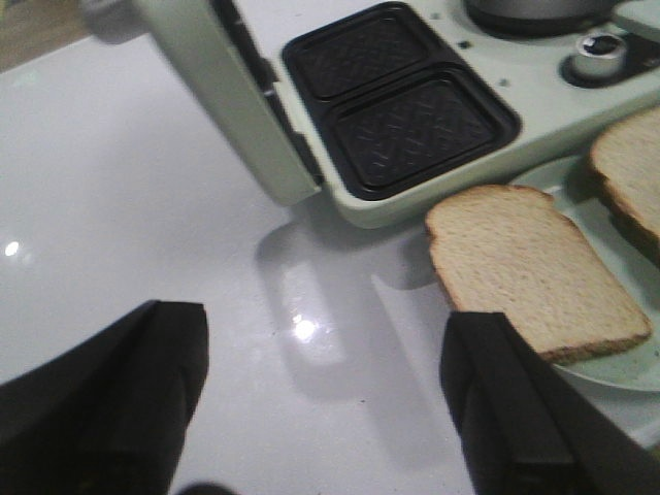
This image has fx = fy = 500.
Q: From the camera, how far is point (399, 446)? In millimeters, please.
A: Point (399, 446) sits about 311 mm away.
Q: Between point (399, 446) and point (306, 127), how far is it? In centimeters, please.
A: It comes to 25.2 cm.
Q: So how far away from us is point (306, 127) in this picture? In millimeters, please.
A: Roughly 423 mm from the viewpoint.
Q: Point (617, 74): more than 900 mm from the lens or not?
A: no
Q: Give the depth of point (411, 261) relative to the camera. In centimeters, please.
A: Point (411, 261) sits about 39.2 cm away.
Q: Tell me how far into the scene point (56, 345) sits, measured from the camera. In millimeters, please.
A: Maybe 423 mm.
